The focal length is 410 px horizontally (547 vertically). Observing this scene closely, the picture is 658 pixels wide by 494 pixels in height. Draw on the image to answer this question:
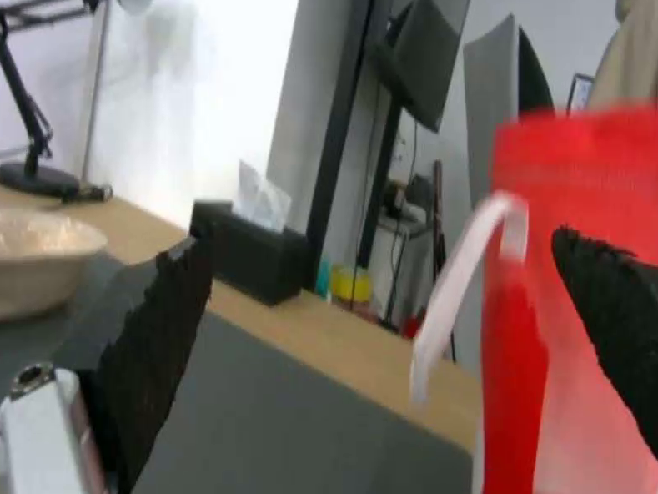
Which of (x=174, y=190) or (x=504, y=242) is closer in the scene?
(x=504, y=242)

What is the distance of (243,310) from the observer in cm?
71.2

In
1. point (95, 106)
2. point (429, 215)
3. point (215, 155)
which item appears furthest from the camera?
point (429, 215)

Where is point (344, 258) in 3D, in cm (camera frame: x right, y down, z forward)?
(5.2, 2.9, 136.8)

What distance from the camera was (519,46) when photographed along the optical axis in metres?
1.475

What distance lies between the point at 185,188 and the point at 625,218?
3.216ft

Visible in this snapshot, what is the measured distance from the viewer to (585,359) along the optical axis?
177mm

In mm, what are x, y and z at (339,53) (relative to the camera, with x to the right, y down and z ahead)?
(30, -388, 1085)

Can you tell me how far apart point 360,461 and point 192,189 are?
2.366 ft

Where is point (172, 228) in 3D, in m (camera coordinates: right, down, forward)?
(-0.367, -0.033, 0.987)

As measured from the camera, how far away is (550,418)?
0.618 feet

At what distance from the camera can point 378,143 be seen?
1449mm

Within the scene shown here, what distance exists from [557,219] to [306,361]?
46.8cm

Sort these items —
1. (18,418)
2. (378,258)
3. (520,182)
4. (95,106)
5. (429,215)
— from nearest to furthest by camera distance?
(18,418) → (520,182) → (95,106) → (378,258) → (429,215)

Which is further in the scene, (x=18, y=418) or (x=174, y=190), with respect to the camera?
(x=174, y=190)

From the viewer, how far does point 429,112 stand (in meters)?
1.326

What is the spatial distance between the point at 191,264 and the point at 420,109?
4.008ft

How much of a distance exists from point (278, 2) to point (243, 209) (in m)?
0.362

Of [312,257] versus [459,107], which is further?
[459,107]

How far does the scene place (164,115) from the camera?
1033 mm

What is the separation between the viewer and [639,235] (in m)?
0.162

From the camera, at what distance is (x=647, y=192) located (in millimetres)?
160

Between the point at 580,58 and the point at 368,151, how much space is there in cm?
192.8
